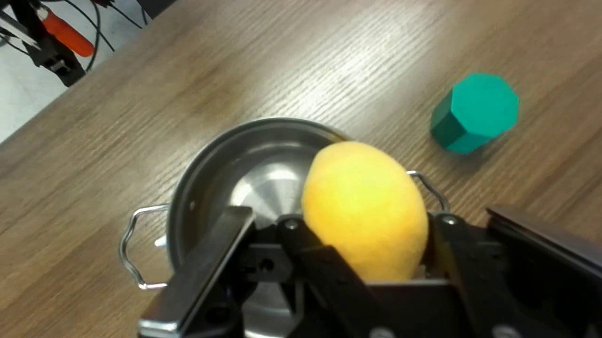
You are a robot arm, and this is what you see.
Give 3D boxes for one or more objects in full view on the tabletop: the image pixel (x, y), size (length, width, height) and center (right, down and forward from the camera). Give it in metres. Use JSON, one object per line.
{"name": "green hexagonal block", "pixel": [480, 107], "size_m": [0.042, 0.038, 0.037], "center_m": [0.107, -0.033, 0.221]}

